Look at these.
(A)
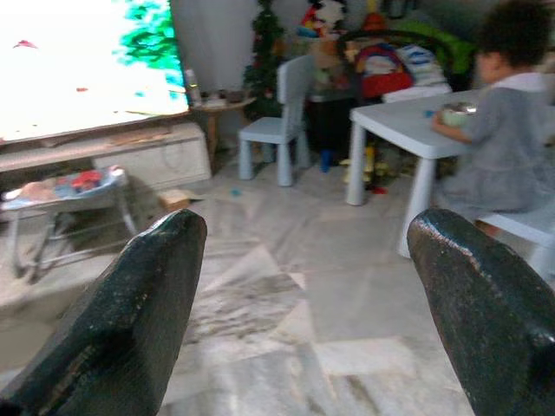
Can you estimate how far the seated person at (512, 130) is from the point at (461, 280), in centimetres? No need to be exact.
113
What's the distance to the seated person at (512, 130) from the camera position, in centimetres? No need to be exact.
99
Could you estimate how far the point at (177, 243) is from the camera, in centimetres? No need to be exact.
8
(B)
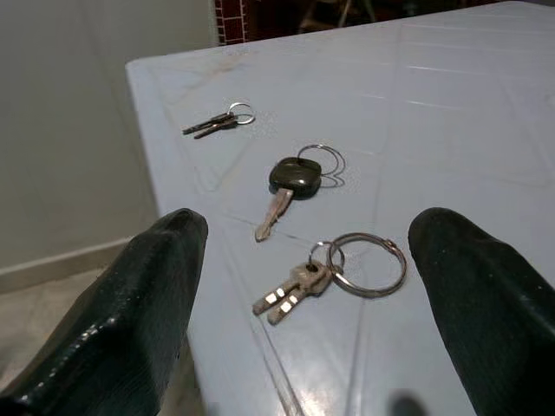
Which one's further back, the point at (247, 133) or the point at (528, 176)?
point at (247, 133)
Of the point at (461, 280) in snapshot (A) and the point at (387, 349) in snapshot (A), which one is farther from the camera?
point at (387, 349) in snapshot (A)
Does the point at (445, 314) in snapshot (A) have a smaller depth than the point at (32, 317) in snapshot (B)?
yes
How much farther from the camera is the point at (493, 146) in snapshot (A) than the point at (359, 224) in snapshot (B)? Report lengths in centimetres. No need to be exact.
82
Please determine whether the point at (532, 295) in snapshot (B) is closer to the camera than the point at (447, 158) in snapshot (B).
yes
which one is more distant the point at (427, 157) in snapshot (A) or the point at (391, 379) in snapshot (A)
point at (427, 157) in snapshot (A)
